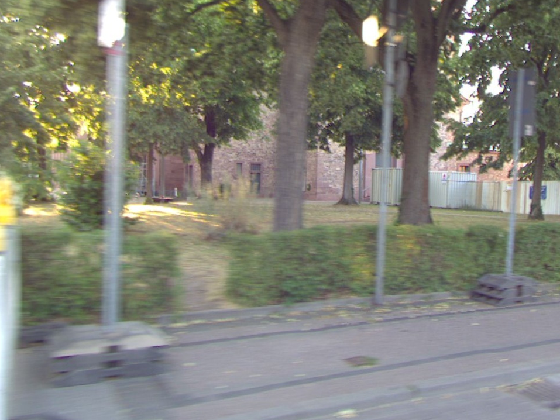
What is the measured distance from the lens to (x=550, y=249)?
8925 millimetres

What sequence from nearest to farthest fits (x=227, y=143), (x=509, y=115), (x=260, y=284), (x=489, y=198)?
1. (x=260, y=284)
2. (x=509, y=115)
3. (x=489, y=198)
4. (x=227, y=143)

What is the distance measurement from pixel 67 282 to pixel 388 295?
12.7ft

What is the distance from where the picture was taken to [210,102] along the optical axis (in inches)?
1468

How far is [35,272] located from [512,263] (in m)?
6.52

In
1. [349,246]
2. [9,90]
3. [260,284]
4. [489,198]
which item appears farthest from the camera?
[489,198]

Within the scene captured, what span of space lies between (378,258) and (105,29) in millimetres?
4147

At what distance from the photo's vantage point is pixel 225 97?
37516 millimetres

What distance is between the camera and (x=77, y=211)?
43.5 ft

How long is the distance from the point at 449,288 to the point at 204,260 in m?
3.63

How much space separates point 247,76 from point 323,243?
340 inches

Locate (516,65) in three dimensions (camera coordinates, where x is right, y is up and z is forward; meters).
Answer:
(3.12, 1.83, 7.46)

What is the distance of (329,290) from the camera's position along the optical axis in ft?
23.8

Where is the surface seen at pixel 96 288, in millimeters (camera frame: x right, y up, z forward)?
(-1864, -763, 5958)

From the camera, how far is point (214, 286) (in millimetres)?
7050

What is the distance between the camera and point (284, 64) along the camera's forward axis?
286 inches

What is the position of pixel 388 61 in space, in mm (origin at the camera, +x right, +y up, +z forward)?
(1342, 1770, 7051)

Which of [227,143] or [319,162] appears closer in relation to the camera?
[227,143]

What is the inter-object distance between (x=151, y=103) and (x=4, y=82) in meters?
13.0

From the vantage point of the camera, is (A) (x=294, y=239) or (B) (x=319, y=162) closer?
(A) (x=294, y=239)

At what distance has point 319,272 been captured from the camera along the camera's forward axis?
7054mm

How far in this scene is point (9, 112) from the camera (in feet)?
58.7

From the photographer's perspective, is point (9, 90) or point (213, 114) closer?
point (9, 90)
